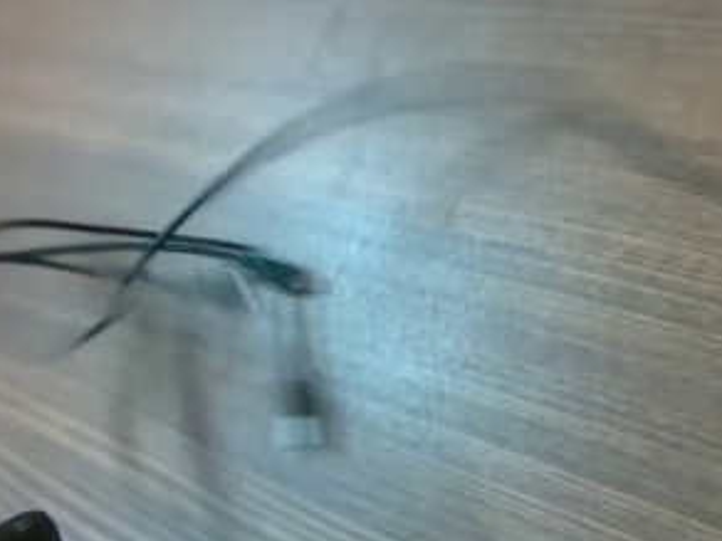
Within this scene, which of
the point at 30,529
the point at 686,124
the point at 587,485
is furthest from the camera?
the point at 686,124

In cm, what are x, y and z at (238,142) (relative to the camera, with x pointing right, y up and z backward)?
(-6.0, 6.5, -41.3)

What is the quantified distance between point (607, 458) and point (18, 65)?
1.401 ft

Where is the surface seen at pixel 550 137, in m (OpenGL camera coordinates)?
(0.080, 0.057, -0.332)

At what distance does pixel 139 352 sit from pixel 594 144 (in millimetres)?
234

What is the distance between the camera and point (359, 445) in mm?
329

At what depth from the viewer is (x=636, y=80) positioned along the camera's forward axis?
321 millimetres

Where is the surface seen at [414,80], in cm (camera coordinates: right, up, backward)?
(2.6, 8.9, -37.4)

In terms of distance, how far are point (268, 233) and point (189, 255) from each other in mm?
46

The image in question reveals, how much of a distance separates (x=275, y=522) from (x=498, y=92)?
0.677 ft

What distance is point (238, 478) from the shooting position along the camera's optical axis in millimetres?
352

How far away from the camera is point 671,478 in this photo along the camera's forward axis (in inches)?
10.60

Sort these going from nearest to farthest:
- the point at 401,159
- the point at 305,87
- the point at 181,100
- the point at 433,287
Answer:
the point at 433,287 < the point at 401,159 < the point at 305,87 < the point at 181,100

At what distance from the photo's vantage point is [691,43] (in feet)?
1.03

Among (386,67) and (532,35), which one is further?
(386,67)

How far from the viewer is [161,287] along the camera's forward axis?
1.332ft

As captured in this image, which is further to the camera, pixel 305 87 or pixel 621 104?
pixel 305 87

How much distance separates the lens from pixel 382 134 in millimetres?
373

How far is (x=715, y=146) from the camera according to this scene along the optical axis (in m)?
0.30

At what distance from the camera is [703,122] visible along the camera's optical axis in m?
0.30

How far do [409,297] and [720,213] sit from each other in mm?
130

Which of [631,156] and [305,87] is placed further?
[305,87]

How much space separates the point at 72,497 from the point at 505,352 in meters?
0.22
